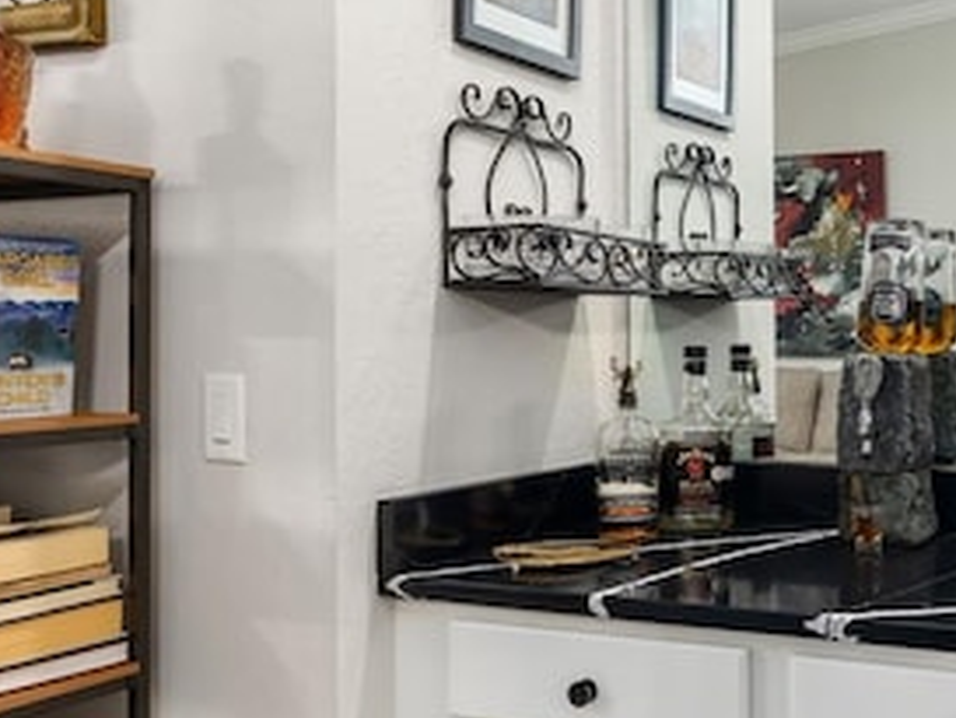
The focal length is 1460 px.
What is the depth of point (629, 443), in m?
2.324
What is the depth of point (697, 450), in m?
2.369
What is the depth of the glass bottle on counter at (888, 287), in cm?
216.2
